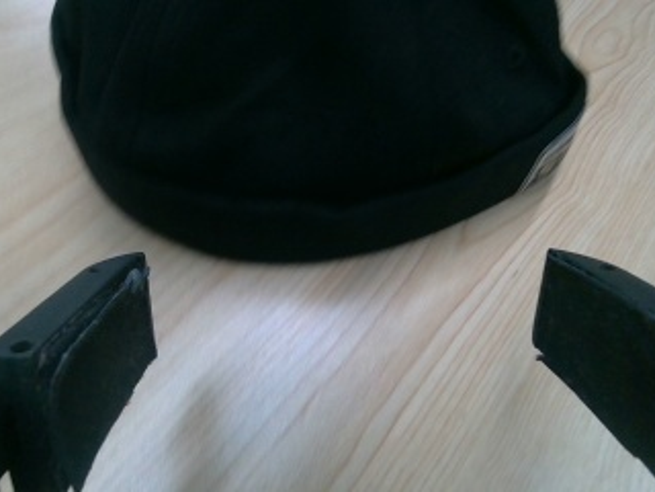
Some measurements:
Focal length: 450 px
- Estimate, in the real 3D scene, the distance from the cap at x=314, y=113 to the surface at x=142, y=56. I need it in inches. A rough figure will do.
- Around 2in.
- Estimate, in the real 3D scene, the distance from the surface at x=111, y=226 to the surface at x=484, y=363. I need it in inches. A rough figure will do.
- Around 5in.
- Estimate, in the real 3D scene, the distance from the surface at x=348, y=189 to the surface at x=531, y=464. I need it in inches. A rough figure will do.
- Around 4in.
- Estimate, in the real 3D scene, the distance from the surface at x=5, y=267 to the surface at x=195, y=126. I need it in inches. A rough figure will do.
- Around 3in.
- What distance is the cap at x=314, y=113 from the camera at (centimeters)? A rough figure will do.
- Around 13cm.
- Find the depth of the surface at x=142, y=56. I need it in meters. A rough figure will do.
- Around 0.12m.
